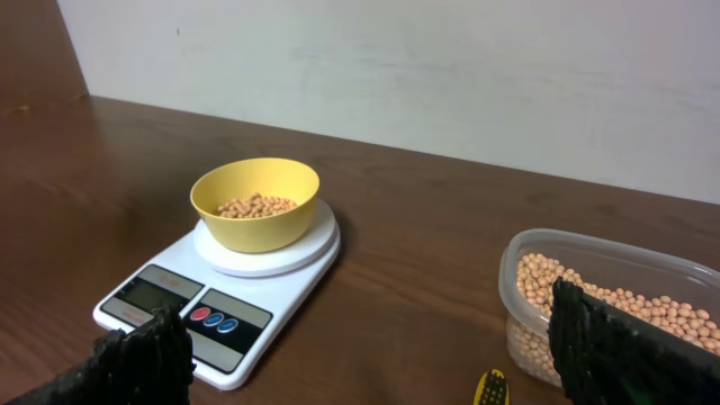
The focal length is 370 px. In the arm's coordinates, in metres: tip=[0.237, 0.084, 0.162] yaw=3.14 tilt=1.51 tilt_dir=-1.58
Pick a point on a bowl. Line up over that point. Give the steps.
Bowl: at (250, 228)
Where the gripper would land: below the image
Gap right in the image ≈ -0.085 m
Gap up in the image ≈ 0.189 m
Image right, in the arm's axes = (cos(yaw), sin(yaw)) = (cos(3.14), sin(3.14)) = (-1.000, 0.002)
Image up, in the arm's axes = (-sin(yaw), cos(yaw)) = (-0.002, -1.000)
Move = gap right · image right + gap up · image up = -0.085 · (-1.000, 0.002) + 0.189 · (-0.002, -1.000) = (0.085, -0.189) m
Target = tip + move = (0.237, 0.084) + (0.085, -0.189) = (0.322, -0.105) m
Distance to move = √(0.085² + (-0.189)²) = 0.207 m
Lined up before moving (within 0.02 m)? 0.207 ≥ 0.02, so no
